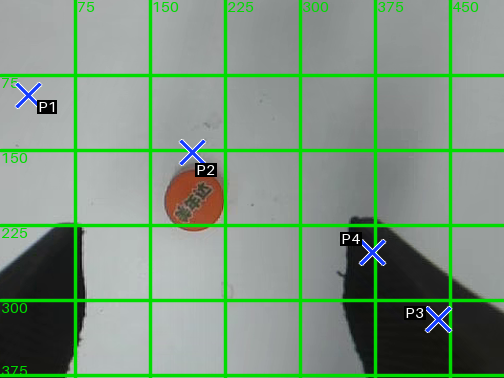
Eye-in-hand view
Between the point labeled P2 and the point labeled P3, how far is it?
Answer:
180 mm
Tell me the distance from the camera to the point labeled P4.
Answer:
104 mm
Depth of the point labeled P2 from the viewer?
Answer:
248 mm
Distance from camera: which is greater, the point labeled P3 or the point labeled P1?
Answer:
The point labeled P1
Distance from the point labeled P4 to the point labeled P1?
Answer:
197 mm
